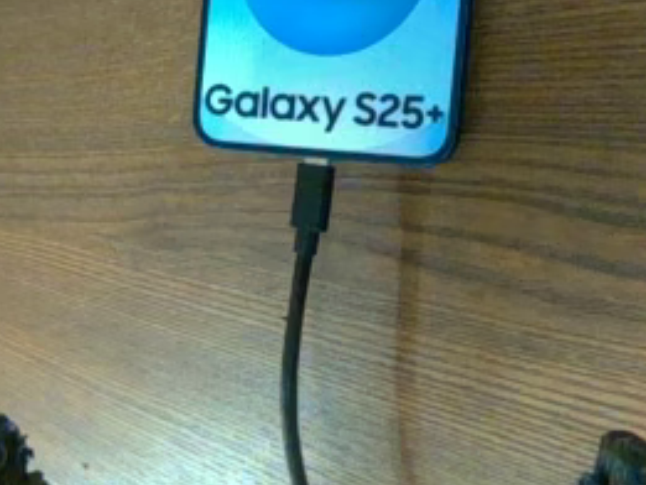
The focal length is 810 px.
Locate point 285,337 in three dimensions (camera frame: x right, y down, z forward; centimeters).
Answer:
(-1.2, 2.9, 25.1)

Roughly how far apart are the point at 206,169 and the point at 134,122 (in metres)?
0.051

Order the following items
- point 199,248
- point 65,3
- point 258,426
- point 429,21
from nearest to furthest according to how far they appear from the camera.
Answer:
point 429,21
point 258,426
point 199,248
point 65,3

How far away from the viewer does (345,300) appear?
24.2 centimetres

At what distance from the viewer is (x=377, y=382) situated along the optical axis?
9.23 inches

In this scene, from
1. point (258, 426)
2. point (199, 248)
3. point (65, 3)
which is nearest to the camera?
point (258, 426)

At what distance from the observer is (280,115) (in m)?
0.226

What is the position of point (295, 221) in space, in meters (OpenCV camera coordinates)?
(-0.008, -0.007, 0.237)

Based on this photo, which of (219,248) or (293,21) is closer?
(293,21)

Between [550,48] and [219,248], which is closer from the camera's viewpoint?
[550,48]

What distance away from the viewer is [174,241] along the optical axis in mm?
299

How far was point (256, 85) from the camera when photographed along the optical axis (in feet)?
0.749

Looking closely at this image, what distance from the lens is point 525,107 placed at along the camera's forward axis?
20.1 cm

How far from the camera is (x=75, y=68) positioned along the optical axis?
351 mm

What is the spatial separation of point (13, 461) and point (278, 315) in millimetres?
171

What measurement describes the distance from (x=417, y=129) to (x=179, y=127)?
0.387 ft

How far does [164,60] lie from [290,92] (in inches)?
3.95

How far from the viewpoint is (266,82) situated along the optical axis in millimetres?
227

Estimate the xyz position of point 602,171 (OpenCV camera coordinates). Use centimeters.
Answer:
(6.5, -1.7, 18.7)

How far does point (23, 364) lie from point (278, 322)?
0.572ft

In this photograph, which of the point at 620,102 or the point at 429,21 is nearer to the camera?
the point at 620,102

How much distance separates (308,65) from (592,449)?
0.399ft

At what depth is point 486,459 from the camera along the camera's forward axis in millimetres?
210
